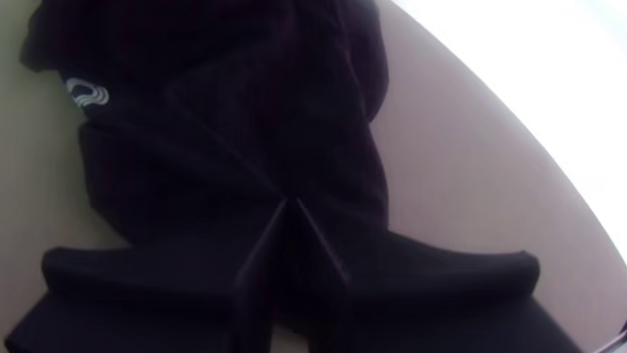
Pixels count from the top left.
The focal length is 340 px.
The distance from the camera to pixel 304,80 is 12.8 cm.
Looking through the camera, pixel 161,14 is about 10.4 cm away.
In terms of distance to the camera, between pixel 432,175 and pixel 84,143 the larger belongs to pixel 432,175.
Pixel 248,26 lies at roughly 11.8 cm from the camera.
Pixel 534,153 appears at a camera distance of 25.6 cm.
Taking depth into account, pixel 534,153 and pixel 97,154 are 31.6 cm apart.
